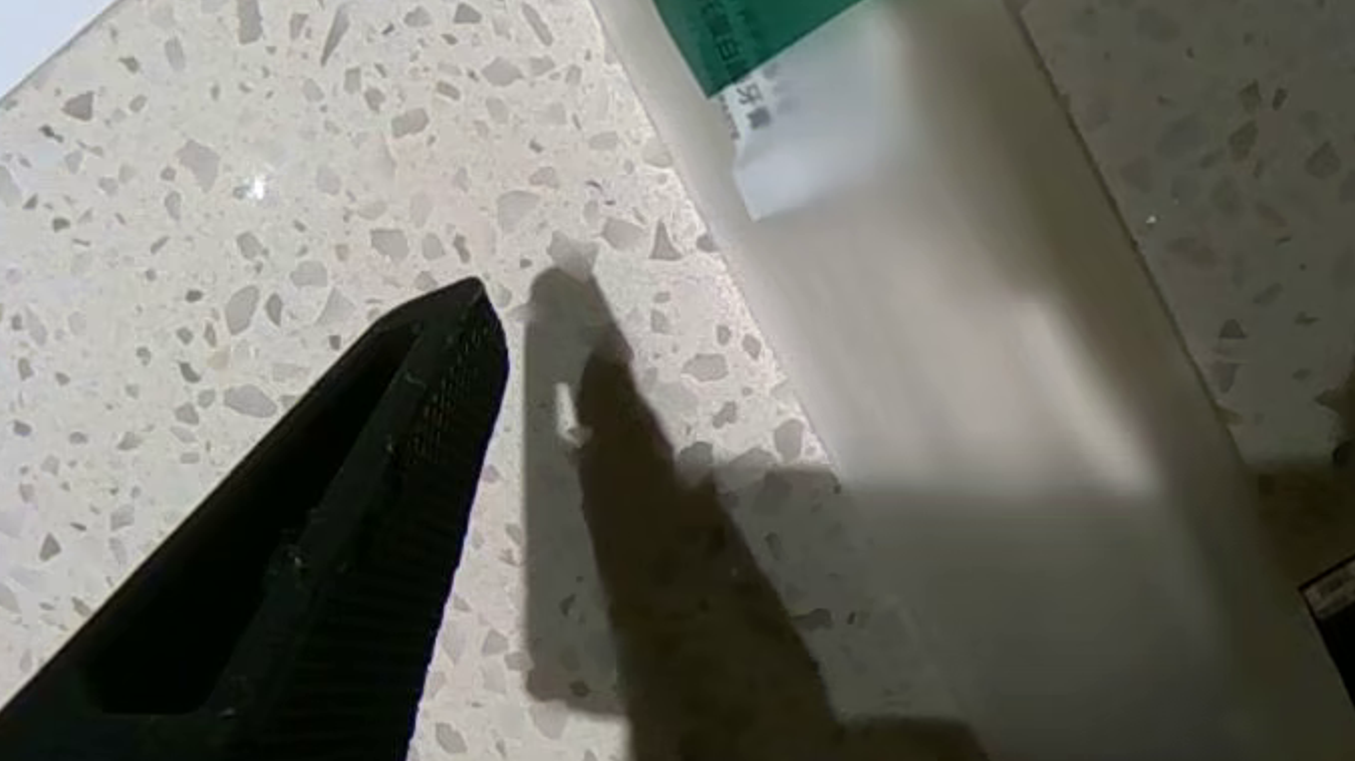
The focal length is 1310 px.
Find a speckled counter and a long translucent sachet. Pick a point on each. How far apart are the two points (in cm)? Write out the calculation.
Speckled counter: pixel (193, 366), depth ≈ 16.0 cm
Long translucent sachet: pixel (874, 165), depth ≈ 13.0 cm
Difference across the image ≈ 8.6 cm
Depth difference = 16.0 - 13.0 = 3.0 cm
Distance = √(difference across the image² + depth difference²) = √(8.6² + 3.0²) = 9.1 cm
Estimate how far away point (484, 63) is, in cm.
14.8
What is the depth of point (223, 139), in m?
0.15
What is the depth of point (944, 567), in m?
0.14
